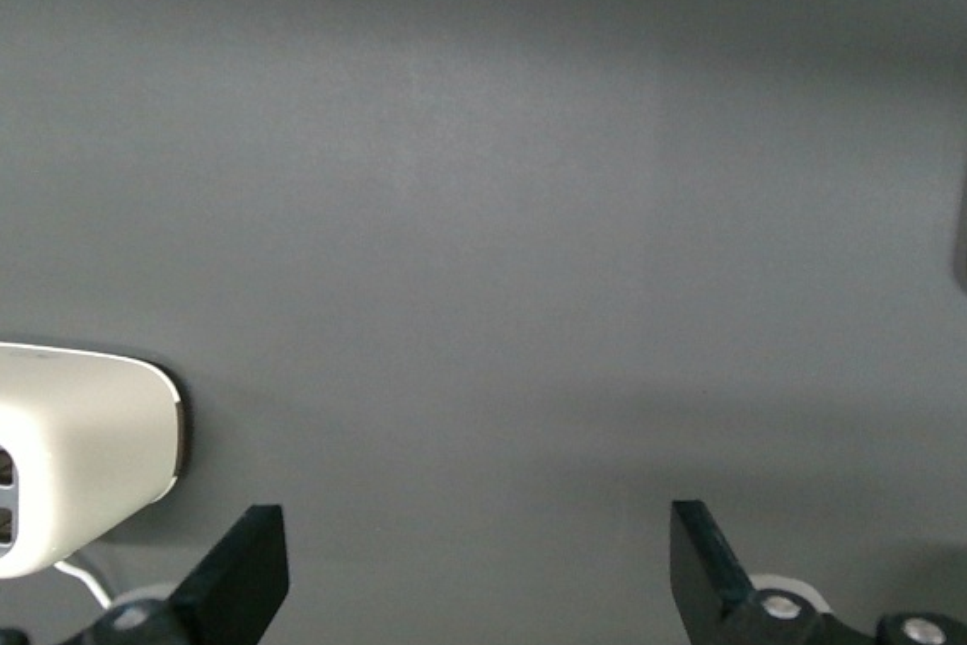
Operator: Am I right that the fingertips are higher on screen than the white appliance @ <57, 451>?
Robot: no
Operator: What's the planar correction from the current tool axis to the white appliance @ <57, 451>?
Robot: 310 millimeters to the left, 70 millimeters down
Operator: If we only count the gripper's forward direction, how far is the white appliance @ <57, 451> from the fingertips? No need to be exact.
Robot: 281 millimeters
